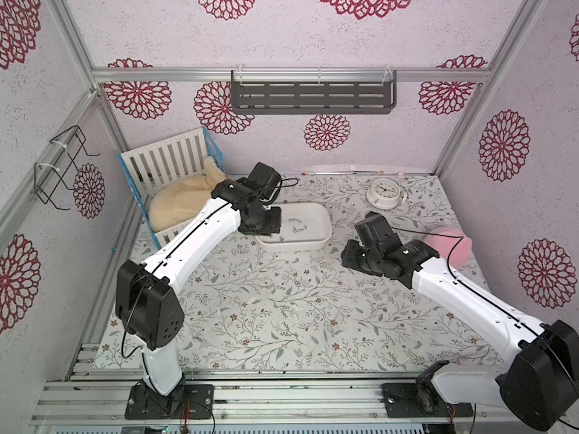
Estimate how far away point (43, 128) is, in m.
0.77
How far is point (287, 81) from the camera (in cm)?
96.4
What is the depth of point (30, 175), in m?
0.72
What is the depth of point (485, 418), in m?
0.73
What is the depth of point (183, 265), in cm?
48.8
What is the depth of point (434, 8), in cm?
83.1
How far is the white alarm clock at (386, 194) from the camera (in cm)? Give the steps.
Real size ≈ 13.6 cm
Opposite edges: (369, 186), (403, 203)
Apparent size = √((403 − 369)² + (203 − 186)²) = 38 px
Focal length ≈ 320 px
Distance = focal length × real size / apparent size = 320 × 13.6 / 38 = 114.5 cm
